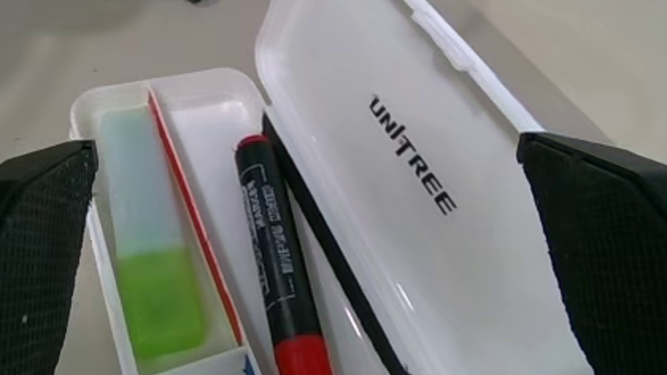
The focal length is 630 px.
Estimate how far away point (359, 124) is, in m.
0.253
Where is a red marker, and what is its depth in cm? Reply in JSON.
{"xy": [299, 347], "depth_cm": 21.5}
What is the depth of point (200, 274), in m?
0.248
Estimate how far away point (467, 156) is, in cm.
20.1
